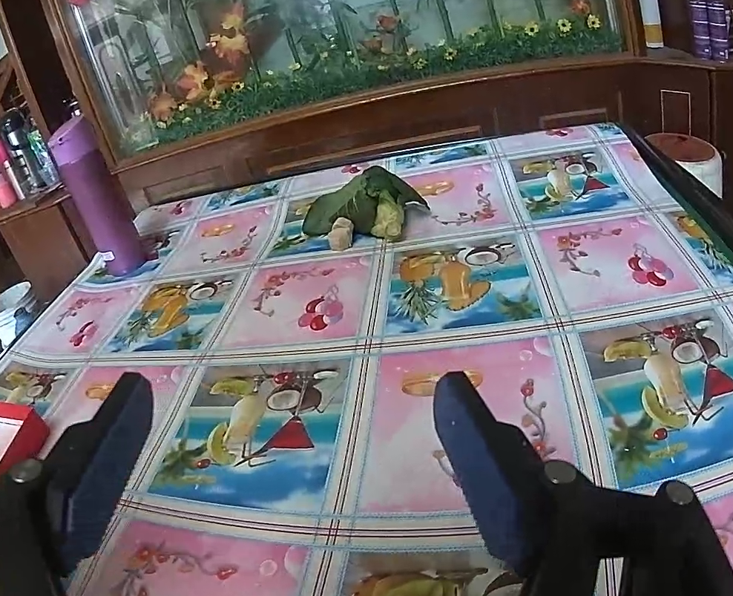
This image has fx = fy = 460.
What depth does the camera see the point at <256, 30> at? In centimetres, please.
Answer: 117.8 cm
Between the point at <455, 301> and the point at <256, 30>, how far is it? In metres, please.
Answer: 1.206 m
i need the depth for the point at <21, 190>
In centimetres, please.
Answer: 144.8 cm
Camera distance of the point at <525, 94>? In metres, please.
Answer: 1.174 m
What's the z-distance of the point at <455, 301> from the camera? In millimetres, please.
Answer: 367 mm
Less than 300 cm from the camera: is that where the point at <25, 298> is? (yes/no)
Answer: yes
